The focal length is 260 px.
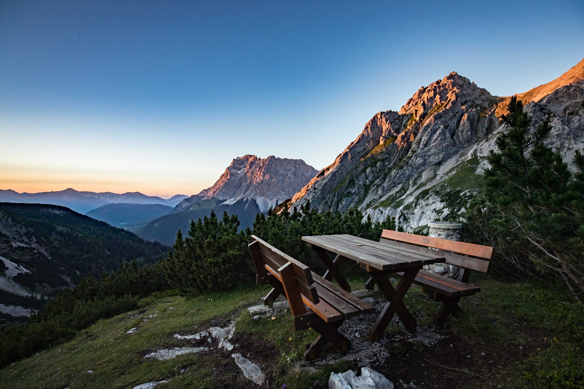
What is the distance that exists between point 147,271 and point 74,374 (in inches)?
422

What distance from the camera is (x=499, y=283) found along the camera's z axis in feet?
22.0

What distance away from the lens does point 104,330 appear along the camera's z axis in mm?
6945

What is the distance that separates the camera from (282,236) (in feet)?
27.5

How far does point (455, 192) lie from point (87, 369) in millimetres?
65054

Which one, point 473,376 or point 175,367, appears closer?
point 473,376

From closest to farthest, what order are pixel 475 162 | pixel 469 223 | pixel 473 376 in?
pixel 473 376, pixel 469 223, pixel 475 162

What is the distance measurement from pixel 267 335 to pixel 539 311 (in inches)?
197

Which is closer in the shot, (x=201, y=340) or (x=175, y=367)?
(x=175, y=367)

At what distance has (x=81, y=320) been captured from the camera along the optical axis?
821 cm

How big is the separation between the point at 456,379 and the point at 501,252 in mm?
5415

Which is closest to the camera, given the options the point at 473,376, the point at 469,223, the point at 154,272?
the point at 473,376

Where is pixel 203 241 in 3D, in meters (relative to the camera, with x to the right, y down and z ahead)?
(-3.14, 1.66, 9.16)

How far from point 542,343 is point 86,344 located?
28.7 ft

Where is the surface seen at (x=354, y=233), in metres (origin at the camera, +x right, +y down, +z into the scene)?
(2.13, 1.34, 8.81)

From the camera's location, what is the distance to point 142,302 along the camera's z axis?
10211 mm

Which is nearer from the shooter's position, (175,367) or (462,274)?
(175,367)

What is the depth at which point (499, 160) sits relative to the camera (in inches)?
164

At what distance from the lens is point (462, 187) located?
2227 inches

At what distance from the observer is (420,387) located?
2949 millimetres

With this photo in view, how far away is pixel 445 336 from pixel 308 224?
5.81 meters

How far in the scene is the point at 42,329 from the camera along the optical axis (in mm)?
6980

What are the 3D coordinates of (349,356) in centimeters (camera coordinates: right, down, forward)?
(74, 208, 333)
